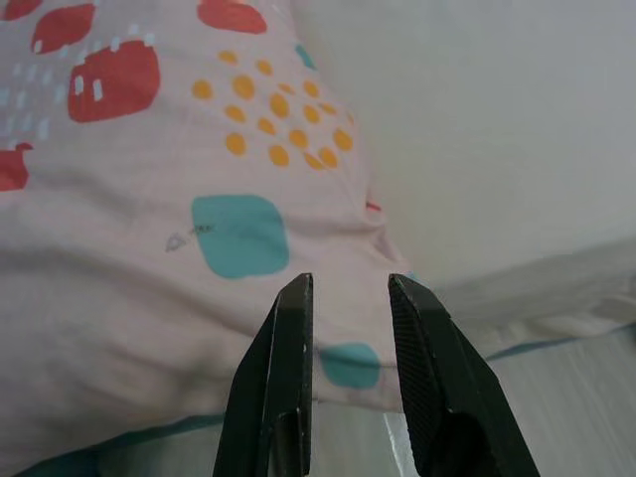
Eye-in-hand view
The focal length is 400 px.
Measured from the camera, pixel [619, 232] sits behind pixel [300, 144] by 8.4 centimeters.
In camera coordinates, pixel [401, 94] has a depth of 41.4 centimeters.
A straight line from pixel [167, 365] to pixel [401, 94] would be 33.7 centimeters long.
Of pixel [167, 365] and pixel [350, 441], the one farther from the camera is pixel [350, 441].
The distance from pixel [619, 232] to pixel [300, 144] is 29.1 centimeters.
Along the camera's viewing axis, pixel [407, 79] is 42.6 centimeters out.
